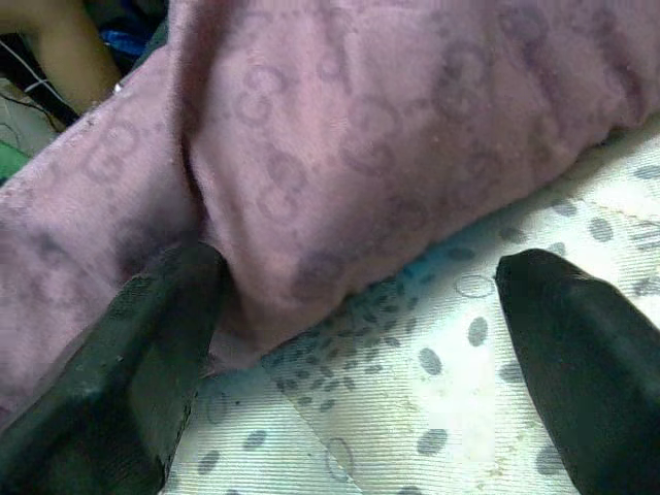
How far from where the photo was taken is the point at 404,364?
0.11 metres

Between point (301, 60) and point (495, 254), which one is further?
point (495, 254)

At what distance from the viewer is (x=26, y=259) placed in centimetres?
9.9

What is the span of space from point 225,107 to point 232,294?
42 mm

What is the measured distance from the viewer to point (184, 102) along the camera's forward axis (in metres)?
0.09

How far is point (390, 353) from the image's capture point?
0.376 feet

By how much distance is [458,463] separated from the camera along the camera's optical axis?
0.09 meters

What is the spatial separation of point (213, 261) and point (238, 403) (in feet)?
0.19

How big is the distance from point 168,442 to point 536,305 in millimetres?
72

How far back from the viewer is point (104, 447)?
0.182ft

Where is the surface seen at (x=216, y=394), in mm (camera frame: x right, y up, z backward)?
(-36, -47, -133)

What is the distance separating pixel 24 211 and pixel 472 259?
0.370 feet

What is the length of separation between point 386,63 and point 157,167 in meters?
0.05

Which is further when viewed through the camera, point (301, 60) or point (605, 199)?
point (605, 199)

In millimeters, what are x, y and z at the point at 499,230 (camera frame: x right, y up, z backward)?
(48, 4, -119)

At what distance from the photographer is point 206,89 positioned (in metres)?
0.09

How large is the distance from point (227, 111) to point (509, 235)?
0.266 ft

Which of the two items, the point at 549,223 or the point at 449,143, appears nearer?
the point at 449,143

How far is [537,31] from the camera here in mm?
86

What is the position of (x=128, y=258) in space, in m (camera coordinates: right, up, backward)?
(-0.046, -0.003, -0.096)

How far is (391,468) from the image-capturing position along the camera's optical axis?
0.320ft
